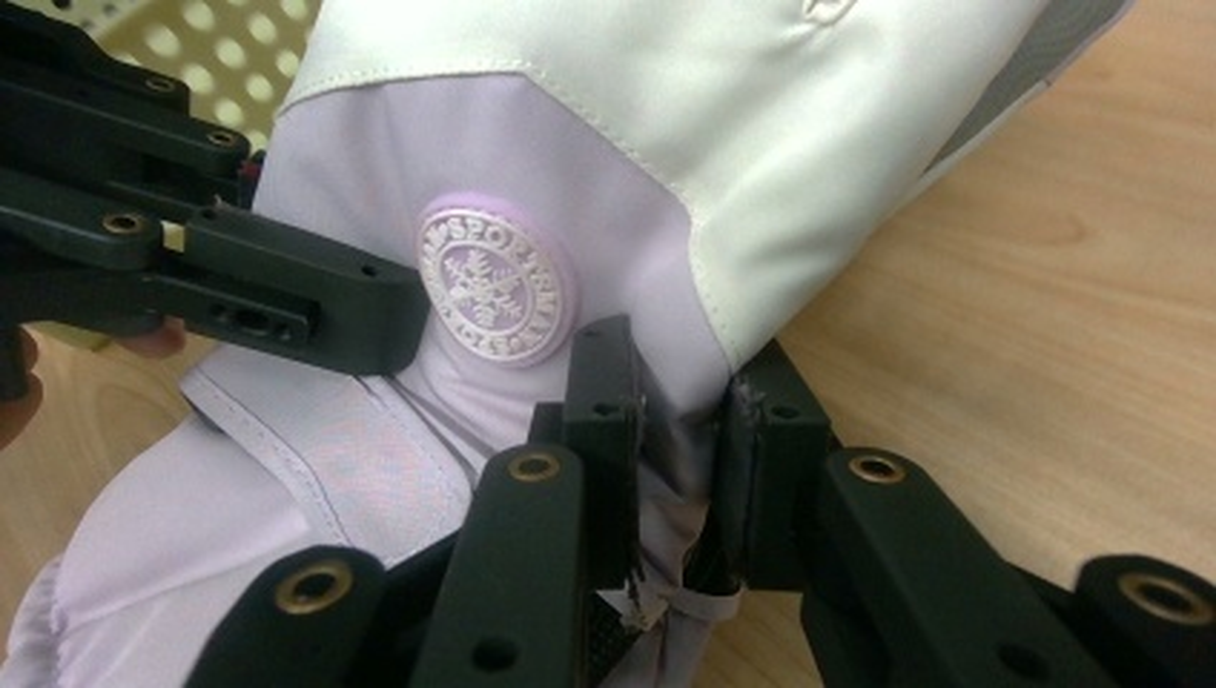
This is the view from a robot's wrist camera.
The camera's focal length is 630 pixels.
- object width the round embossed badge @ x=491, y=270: 25 millimetres
